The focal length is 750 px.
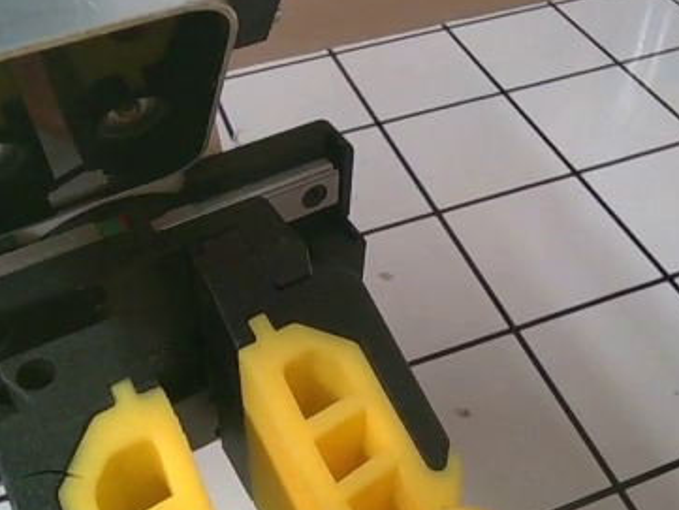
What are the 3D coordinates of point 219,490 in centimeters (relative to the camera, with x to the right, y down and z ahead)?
(-5.6, 11.0, 34.4)

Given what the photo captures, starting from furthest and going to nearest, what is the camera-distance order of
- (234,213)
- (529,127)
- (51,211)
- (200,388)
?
1. (529,127)
2. (200,388)
3. (234,213)
4. (51,211)

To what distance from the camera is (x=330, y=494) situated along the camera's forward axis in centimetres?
11.4

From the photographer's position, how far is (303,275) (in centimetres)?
13.0

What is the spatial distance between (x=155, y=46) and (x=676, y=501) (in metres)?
0.331

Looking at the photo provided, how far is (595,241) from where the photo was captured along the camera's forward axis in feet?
1.455

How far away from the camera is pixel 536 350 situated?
0.390 meters

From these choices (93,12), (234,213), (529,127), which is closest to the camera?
(93,12)

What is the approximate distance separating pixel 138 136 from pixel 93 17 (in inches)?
0.97

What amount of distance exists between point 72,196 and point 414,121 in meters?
0.449

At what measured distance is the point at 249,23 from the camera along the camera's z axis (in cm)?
10.6

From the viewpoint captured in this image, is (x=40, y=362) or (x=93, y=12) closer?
(x=93, y=12)

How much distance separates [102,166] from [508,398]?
0.307m

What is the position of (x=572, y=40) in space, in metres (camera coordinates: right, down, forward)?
(0.188, -0.173, 0.600)

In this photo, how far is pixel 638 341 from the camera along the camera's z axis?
39.1 centimetres

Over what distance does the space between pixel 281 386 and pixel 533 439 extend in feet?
0.871

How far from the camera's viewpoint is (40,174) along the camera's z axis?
0.305 ft

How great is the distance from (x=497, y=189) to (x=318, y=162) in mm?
343

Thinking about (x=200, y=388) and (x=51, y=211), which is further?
(x=200, y=388)

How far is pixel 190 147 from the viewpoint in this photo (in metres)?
0.107

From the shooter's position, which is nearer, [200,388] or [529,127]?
[200,388]

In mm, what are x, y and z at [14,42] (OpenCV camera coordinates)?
(-30, -20, 70)

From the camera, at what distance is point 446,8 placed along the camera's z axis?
27.53 inches
